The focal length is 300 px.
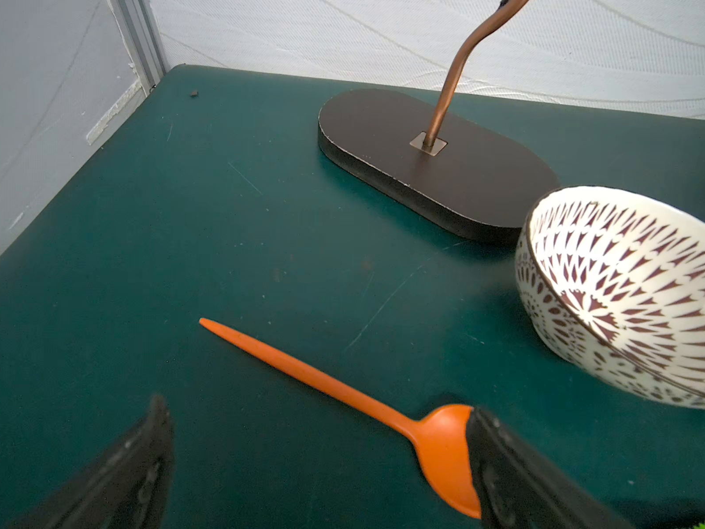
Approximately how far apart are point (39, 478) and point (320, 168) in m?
0.248

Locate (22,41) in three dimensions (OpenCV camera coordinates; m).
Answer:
(-0.286, -0.181, 0.221)

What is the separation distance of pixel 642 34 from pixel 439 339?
0.394m

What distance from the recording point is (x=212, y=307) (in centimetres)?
17.7

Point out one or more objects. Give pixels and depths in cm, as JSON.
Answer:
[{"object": "orange spoon", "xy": [338, 388], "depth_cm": 15.6}]

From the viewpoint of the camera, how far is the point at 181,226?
210 mm

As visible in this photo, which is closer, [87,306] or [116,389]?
[116,389]

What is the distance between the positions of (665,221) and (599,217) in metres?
0.029

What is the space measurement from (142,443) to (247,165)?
0.225 m

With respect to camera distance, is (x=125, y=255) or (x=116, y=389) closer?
(x=116, y=389)

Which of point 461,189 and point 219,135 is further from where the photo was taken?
point 219,135

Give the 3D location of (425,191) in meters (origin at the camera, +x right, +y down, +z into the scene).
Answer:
(0.054, -0.053, 0.233)

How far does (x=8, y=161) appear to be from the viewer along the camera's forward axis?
0.724 feet

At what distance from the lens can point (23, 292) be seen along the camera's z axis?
16.7 centimetres

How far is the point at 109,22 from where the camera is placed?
29.8 centimetres

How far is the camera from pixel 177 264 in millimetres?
191

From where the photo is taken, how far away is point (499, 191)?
0.793 ft

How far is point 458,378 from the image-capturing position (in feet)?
0.562
